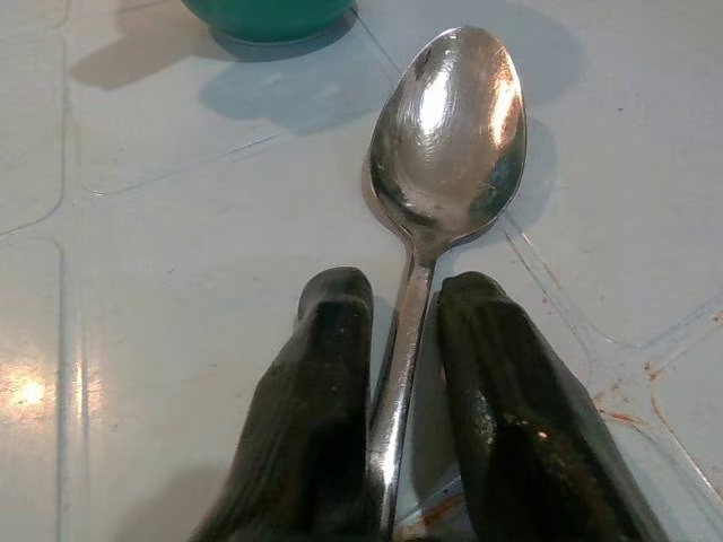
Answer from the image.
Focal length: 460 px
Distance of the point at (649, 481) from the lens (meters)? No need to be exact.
Roughly 0.08 m
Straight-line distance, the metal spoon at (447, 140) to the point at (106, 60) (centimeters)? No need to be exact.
Roughly 13 cm
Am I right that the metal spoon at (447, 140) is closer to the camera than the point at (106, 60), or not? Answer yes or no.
Yes
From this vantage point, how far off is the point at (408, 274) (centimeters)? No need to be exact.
Roughly 12 cm
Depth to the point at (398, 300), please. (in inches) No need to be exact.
Roughly 4 in
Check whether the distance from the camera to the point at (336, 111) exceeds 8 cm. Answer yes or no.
Yes
